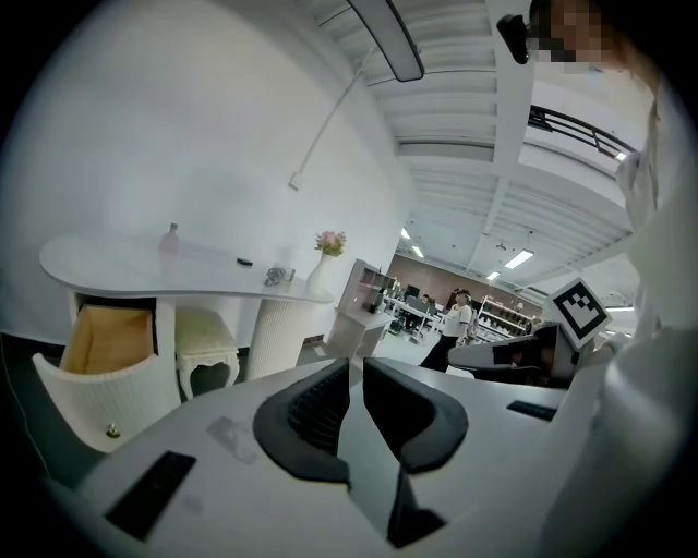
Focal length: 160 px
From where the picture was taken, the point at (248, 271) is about 0.68 m away.
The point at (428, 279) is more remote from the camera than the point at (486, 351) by 4.79 m.
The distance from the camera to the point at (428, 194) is 2.54 m.
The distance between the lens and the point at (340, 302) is 1.85 m.
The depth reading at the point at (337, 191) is 1.29 m.
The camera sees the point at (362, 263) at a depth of 1.79 m.
